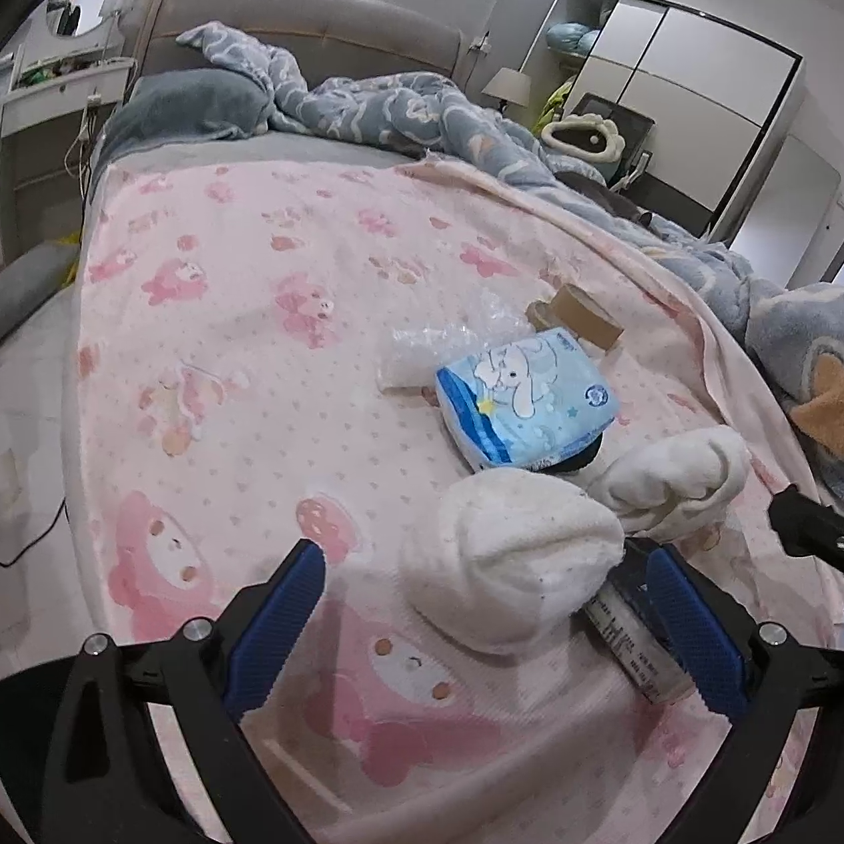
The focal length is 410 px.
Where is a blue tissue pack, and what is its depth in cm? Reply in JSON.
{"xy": [529, 401], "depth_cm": 18.6}
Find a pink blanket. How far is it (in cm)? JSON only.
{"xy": [237, 426], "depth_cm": 15.4}
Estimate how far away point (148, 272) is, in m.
0.20
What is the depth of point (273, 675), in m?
0.07
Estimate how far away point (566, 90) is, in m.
1.86
